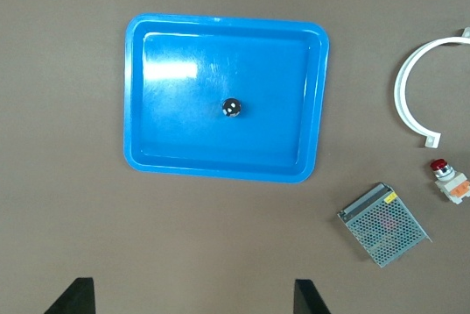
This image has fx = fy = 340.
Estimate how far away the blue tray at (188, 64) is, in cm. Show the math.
Real span: about 33.5 cm
Edge pixels: (125, 89), (321, 104)
Span in the image = sqrt((321 - 125)^2 + (104 - 89)^2) = 197 px
Depth = focal length * real span / span in the image = 340 * 33.5 / 197 = 57.8 cm
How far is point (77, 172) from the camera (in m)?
0.640
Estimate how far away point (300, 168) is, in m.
0.597
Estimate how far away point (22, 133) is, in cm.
63.1
